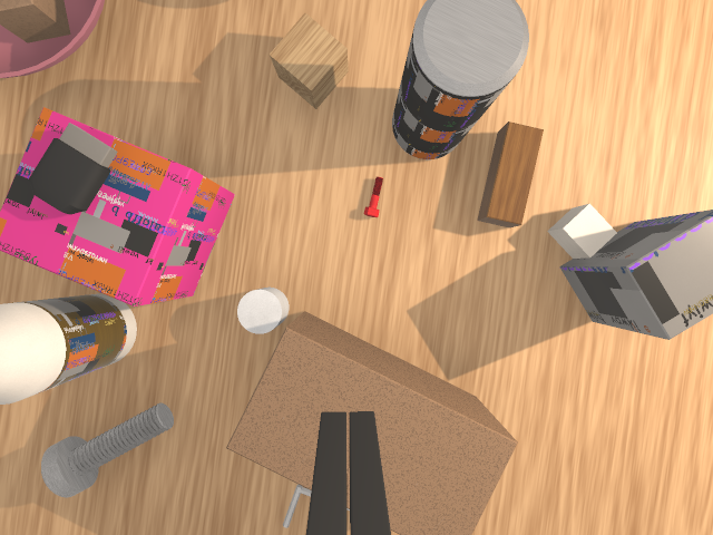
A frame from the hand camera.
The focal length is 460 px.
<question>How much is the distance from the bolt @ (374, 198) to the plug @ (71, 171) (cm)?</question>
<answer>The 3D distance between the bolt @ (374, 198) and the plug @ (71, 171) comes to 18.6 centimeters.</answer>
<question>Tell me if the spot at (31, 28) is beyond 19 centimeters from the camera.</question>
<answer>yes</answer>
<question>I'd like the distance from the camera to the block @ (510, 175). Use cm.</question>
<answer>The block @ (510, 175) has a depth from the camera of 31.4 centimeters.</answer>
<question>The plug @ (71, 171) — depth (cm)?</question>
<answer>The plug @ (71, 171) has a depth from the camera of 23.6 centimeters.</answer>
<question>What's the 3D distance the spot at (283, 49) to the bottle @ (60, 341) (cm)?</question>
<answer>Measured point to point, the spot at (283, 49) and the bottle @ (60, 341) are 22.3 centimeters apart.</answer>
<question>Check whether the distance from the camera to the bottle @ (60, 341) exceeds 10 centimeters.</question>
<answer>yes</answer>
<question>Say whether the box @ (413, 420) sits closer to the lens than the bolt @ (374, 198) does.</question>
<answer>yes</answer>
